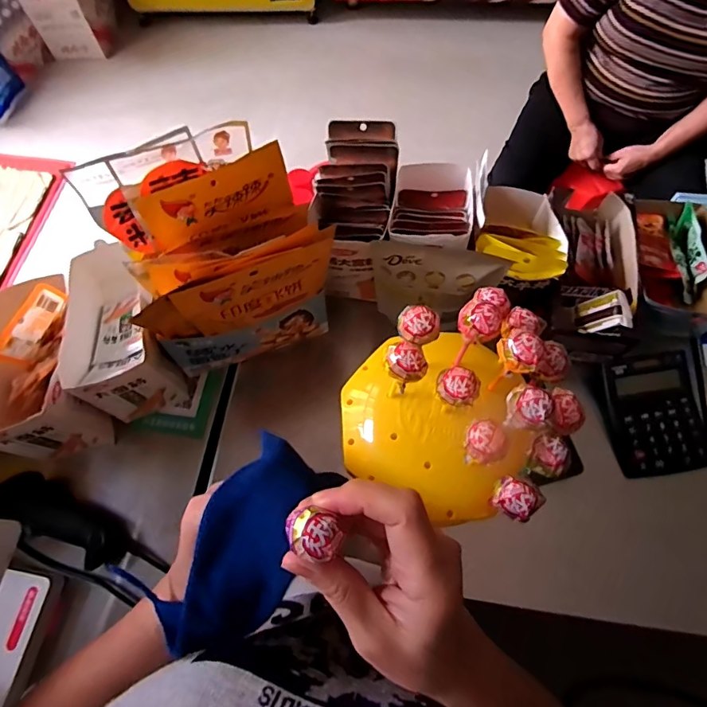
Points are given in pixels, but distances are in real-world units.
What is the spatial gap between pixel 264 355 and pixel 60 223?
5.175 ft

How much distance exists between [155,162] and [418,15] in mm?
2370

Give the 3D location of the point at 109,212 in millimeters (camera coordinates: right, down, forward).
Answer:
(-259, -150, 477)

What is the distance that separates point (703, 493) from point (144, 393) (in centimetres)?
66.2

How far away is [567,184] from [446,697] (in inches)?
48.80

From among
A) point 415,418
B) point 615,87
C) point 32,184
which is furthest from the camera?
point 32,184

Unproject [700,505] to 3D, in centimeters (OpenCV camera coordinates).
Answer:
(40.4, 17.7, 52.3)

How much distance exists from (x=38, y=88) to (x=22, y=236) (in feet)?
2.480

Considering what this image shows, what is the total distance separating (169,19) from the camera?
2076 mm

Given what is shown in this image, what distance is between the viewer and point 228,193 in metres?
0.433

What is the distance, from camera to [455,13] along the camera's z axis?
2.179 metres

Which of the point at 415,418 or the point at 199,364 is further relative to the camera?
the point at 199,364

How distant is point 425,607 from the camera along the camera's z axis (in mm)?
197

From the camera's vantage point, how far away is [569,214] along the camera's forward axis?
2.105 ft

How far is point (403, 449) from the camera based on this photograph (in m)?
0.309

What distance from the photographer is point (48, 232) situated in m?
1.711

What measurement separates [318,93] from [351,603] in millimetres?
2038

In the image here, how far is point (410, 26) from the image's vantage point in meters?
2.106

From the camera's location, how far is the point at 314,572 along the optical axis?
20.4 centimetres

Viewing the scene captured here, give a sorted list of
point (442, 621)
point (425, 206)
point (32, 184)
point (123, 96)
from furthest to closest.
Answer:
1. point (123, 96)
2. point (32, 184)
3. point (425, 206)
4. point (442, 621)

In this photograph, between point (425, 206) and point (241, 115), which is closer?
point (425, 206)

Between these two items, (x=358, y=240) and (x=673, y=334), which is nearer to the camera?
(x=358, y=240)

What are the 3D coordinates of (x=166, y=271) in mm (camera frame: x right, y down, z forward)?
(-165, -72, 396)
